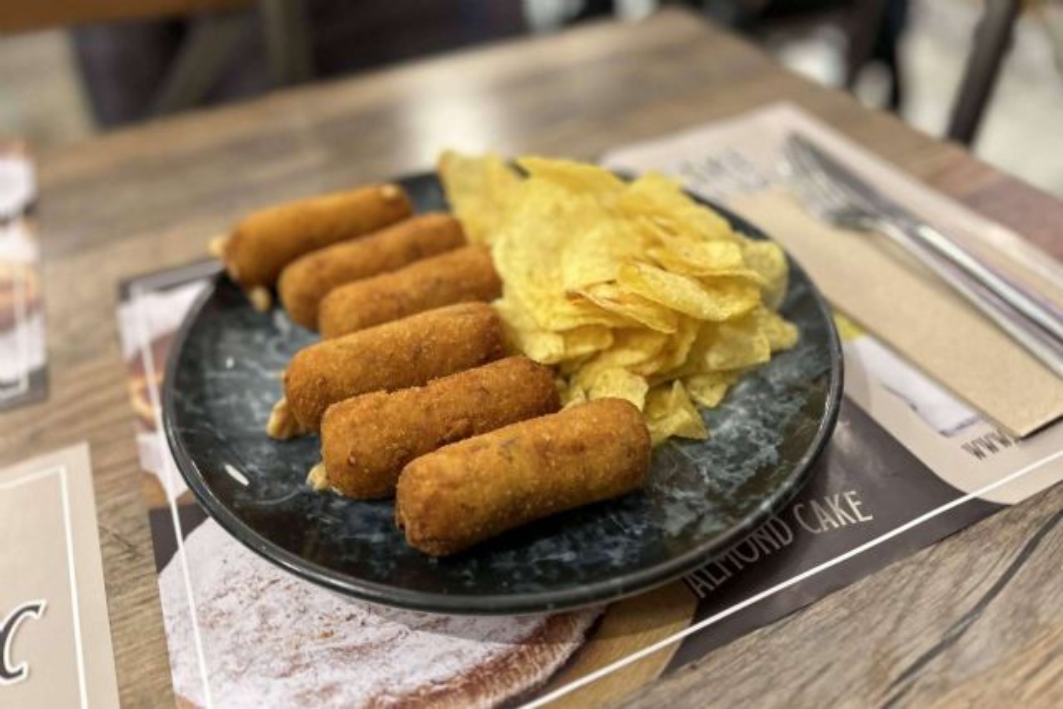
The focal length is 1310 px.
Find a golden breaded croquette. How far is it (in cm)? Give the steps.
Pixel: (522, 475)
Edges: (396, 518), (648, 432)
Apparent span = sqrt((648 - 396)^2 + (518 - 432)^2) = 266 px
True span ≈ 8.8 cm
Depth = focal length * true span / apparent span = 1310 * 8.8 / 266 = 43.3 cm
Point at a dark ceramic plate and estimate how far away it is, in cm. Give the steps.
Pixel: (519, 558)
Edges: (180, 464), (803, 479)
Apparent span = sqrt((803 - 180)^2 + (479 - 464)^2) = 623 px
True span ≈ 21.4 cm
Depth = focal length * true span / apparent span = 1310 * 21.4 / 623 = 45.0 cm
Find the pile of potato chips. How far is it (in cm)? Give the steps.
Pixel: (622, 283)
Edges: (439, 166), (761, 362)
Apparent span = sqrt((761 - 439)^2 + (362 - 166)^2) = 377 px
True span ≈ 14.4 cm
Depth = focal length * true span / apparent span = 1310 * 14.4 / 377 = 50.0 cm
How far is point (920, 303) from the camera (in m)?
0.558
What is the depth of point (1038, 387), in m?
0.505
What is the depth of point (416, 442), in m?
0.454
